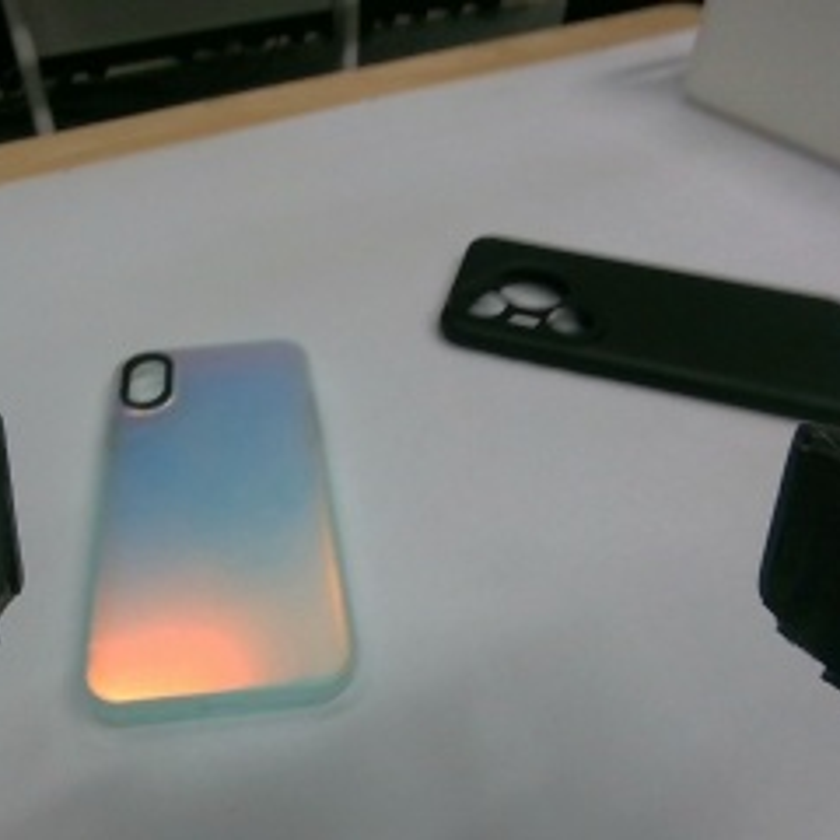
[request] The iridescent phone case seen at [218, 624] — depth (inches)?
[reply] 8.5 inches
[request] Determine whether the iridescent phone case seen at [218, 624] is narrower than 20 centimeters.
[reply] Yes
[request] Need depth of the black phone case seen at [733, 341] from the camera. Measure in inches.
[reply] 11.7 inches
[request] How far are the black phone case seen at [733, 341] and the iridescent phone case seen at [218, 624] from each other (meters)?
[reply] 0.227 meters
